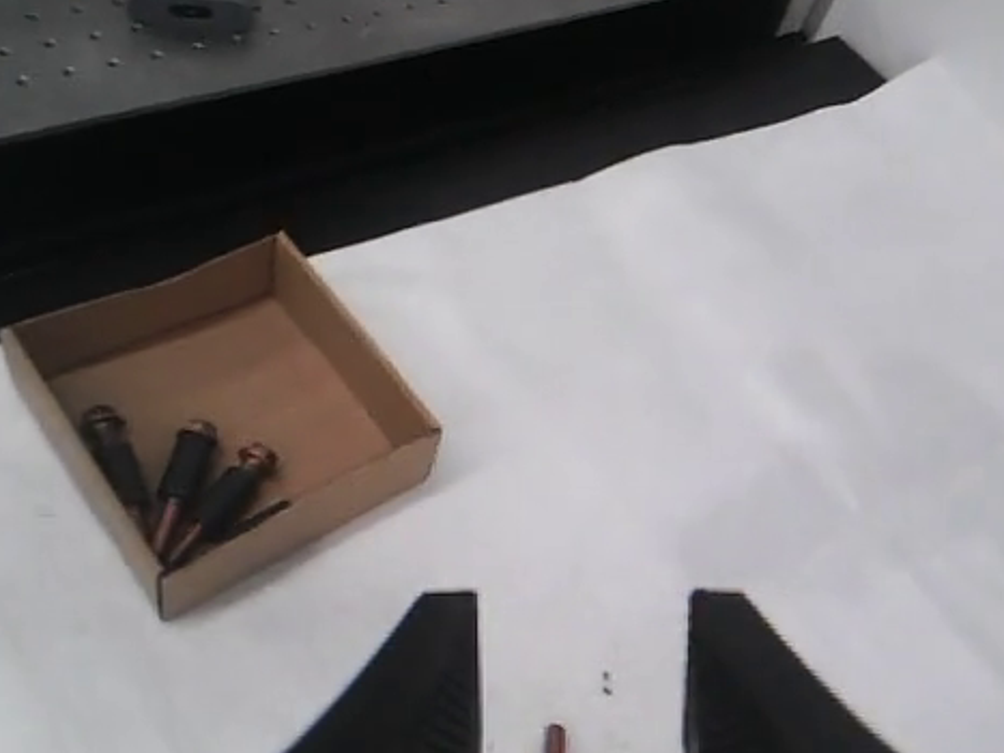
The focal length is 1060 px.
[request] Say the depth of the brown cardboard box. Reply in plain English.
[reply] It's roughly 22.7 in from the lens.
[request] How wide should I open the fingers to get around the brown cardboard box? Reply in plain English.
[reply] Roughly 6.0 in.
